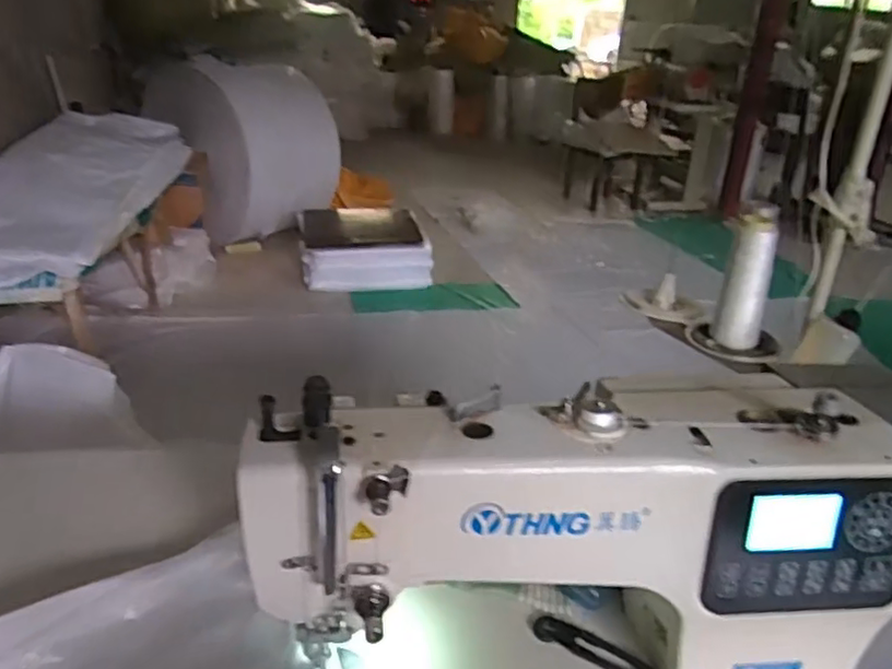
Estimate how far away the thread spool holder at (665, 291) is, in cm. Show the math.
Endpoints: (675, 274), (658, 307)
Physical size ≈ 5.6 cm
Size in pixels = sqrt((675 - 658)^2 + (307 - 274)^2) = 37 px
Focal length ≈ 680 px
Distance = focal length * physical size / size in pixels = 680 * 5.6 / 37 = 102.9 cm
